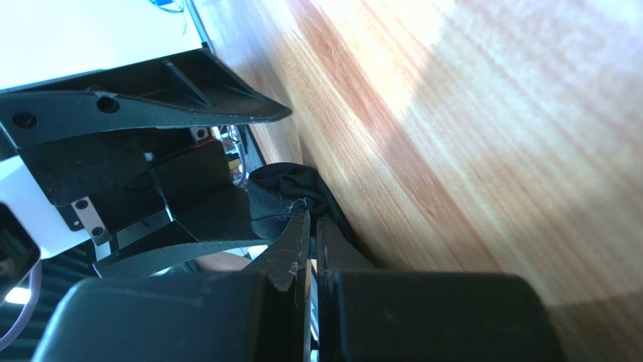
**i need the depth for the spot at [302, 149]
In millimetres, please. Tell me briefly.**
Estimated at 165 mm.

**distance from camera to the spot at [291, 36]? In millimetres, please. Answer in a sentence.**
It's roughly 112 mm from the lens.

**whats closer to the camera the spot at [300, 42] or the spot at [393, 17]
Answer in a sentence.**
The closer one is the spot at [393, 17].

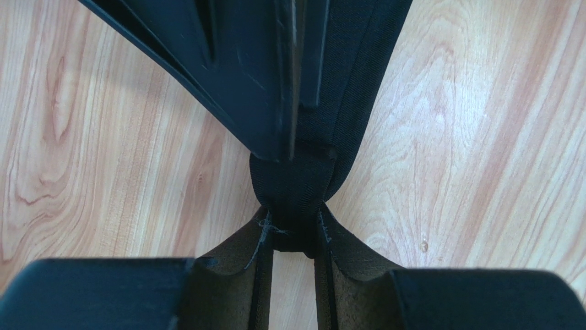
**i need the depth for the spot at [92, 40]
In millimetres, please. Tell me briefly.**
Estimated at 165 mm.

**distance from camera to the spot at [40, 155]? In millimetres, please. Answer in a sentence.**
It's roughly 174 mm from the lens.

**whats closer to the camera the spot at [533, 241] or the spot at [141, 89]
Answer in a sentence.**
The closer one is the spot at [533, 241].

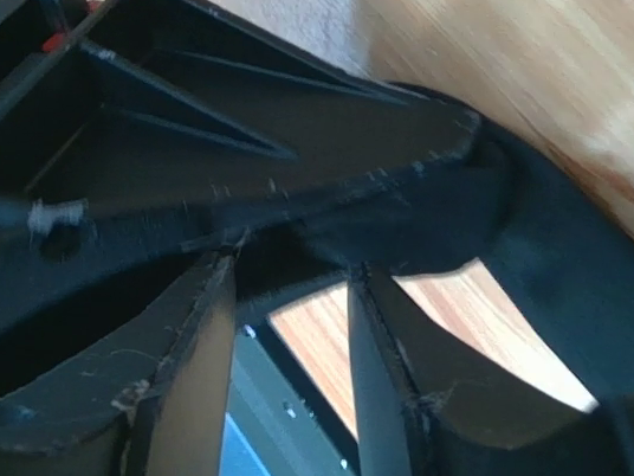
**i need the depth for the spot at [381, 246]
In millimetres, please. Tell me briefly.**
Estimated at 153 mm.

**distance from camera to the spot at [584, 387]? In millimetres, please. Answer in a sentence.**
It's roughly 165 mm from the lens.

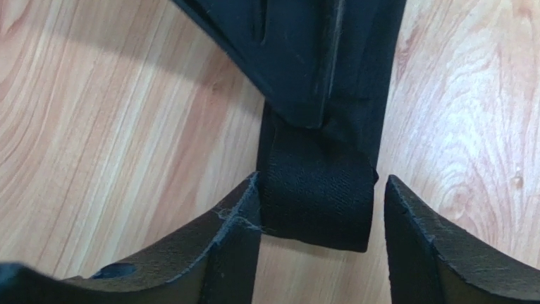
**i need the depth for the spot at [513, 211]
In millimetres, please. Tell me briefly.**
Estimated at 161 mm.

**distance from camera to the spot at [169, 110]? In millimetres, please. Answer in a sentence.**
It's roughly 183 mm from the lens.

